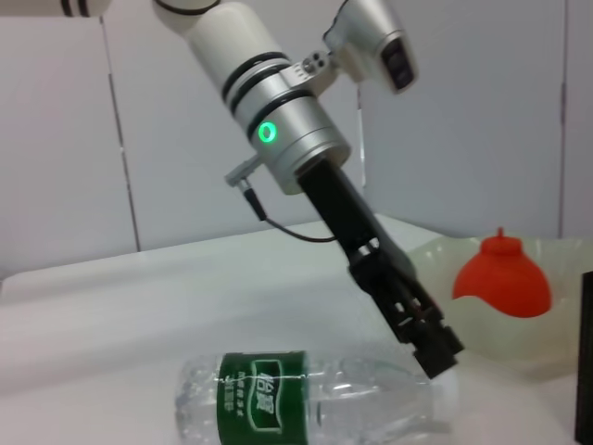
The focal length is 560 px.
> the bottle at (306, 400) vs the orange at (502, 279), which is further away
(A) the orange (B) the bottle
A
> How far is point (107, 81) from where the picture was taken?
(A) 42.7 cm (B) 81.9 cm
B
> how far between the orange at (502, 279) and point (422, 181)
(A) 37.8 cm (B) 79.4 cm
A
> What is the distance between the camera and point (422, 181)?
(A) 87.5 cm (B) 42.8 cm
A
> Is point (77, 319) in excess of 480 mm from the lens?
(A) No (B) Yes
B
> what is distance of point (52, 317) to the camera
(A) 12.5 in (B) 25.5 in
B
